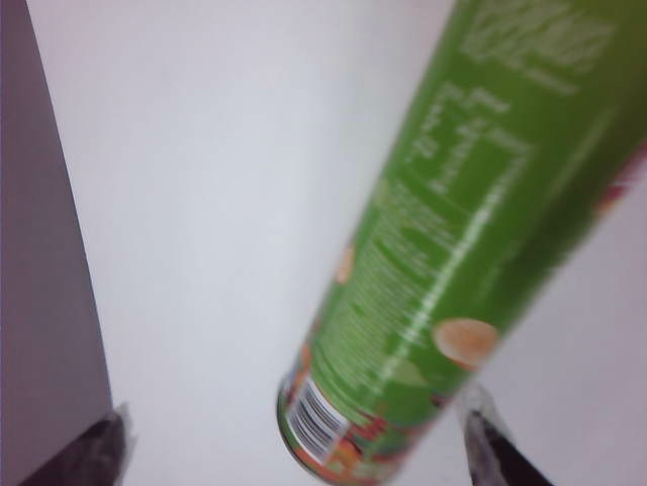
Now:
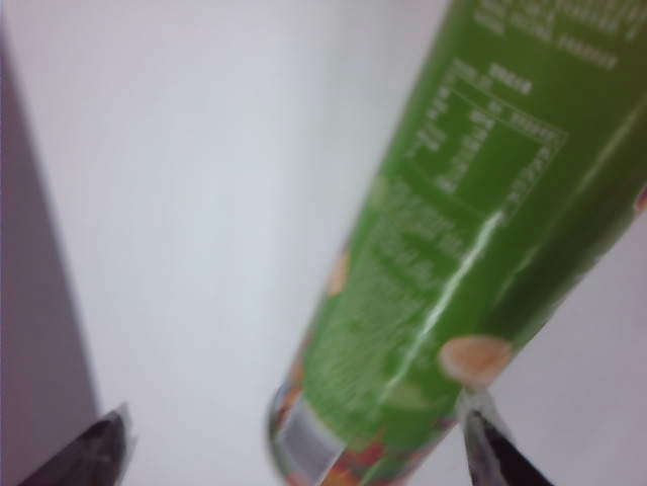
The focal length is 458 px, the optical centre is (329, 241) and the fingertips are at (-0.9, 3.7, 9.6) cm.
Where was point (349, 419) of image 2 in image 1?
[353, 396]
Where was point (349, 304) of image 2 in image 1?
[353, 291]
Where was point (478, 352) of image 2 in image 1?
[470, 335]
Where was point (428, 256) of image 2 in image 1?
[424, 248]
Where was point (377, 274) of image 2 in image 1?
[378, 265]
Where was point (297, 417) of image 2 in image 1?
[306, 395]
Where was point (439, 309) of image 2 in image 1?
[435, 295]
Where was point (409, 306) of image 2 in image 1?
[408, 292]
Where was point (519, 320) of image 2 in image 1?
[504, 307]
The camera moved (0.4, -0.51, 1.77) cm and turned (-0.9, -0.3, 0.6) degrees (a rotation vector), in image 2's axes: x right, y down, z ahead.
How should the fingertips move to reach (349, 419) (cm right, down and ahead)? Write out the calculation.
Match in image 1: (353, 396)
Lens distortion: small
With the camera's turn undone = (353, 396) rotated by (0.9, 0.3, -0.6) degrees = (357, 388)
Disparity in y = 388 - 419 = -31 px
Pixels from centre = 388 - 241 = 147 px
Depth = (focal length * move down - pixels from centre * move ahead) / disparity = (458 * (-0.51) - 147 * 1.77) / (-31) = (-233.58 - 260.19) / (-31) = -493.77 / (-31) = 15.9 cm
Right of the camera = (x - centre x) * depth / focal length = (349 - 329) * 15.9 / 458 = 0.7 cm
Down from the camera = (y - centre y) * depth / focal length = (419 - 241) * 15.9 / 458 = 6.2 cm
Offset = (right, down, depth) - fingertips = (0.7, 6.2, 15.9) - (-0.9, 3.7, 9.6) = (1.6, 2.5, 6.3) cm
Between the fingers? no
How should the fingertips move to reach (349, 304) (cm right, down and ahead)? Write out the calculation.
Match in image 1: (353, 291)
Lens distortion: small
With the camera's turn undone = (353, 291) rotated by (0.9, 0.3, -0.6) degrees = (356, 283)
Disparity in y = 283 - 304 = -21 px
Pixels from centre = 283 - 241 = 42 px
Depth = (focal length * move down - pixels from centre * move ahead) / disparity = (458 * (-0.51) - 42 * 1.77) / (-21) = (-233.58 - 74.34) / (-21) = -307.92 / (-21) = 14.7 cm
Right of the camera = (x - centre x) * depth / focal length = (349 - 329) * 14.7 / 458 = 0.6 cm
Down from the camera = (y - centre y) * depth / focal length = (304 - 241) * 14.7 / 458 = 2.0 cm
Offset = (right, down, depth) - fingertips = (0.6, 2.0, 14.7) - (-0.9, 3.7, 9.6) = (1.5, -1.7, 5.1) cm
Between the fingers? no
